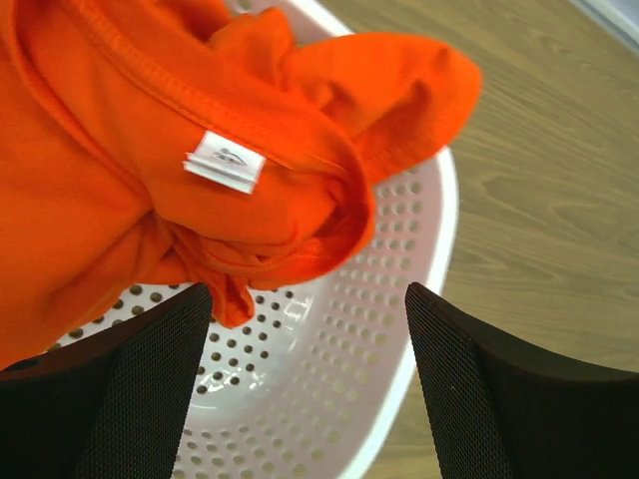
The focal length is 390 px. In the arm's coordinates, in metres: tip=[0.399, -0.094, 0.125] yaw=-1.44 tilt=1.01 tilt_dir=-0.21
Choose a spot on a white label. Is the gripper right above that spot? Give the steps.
White label: pixel (221, 160)
Where the gripper would land: (255, 279)
Gap right in the image: about -0.029 m
Gap up in the image: about 0.049 m
Image right, in the arm's axes = (cos(yaw), sin(yaw)) = (cos(-1.44), sin(-1.44)) = (0.130, -0.991)
Image up, in the arm's axes = (-sin(yaw), cos(yaw)) = (0.991, 0.130)
Move = gap right * image right + gap up * image up = -0.029 * (0.130, -0.991) + 0.049 * (0.991, 0.130) = (0.045, 0.035) m
Goal = tip + move = (0.399, -0.094) + (0.045, 0.035) = (0.444, -0.059) m
Length of the move = sqrt(0.045^2 + 0.035^2) = 0.057 m
Lined up (within 0.02 m)? 0.057 >= 0.02, so no
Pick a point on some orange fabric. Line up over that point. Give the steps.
Orange fabric: pixel (114, 87)
Where the gripper would land: (255, 279)
Gap right in the image: about -0.067 m
Gap up in the image: about 0.080 m
Image right, in the arm's axes = (cos(yaw), sin(yaw)) = (cos(-1.44), sin(-1.44)) = (0.130, -0.991)
Image up, in the arm's axes = (-sin(yaw), cos(yaw)) = (0.991, 0.130)
Move = gap right * image right + gap up * image up = -0.067 * (0.130, -0.991) + 0.080 * (0.991, 0.130) = (0.071, 0.077) m
Goal = tip + move = (0.399, -0.094) + (0.071, 0.077) = (0.470, -0.017) m
Length of the move = sqrt(0.071^2 + 0.077^2) = 0.105 m
Already lined up (within 0.02 m)? 0.105 >= 0.02, so no
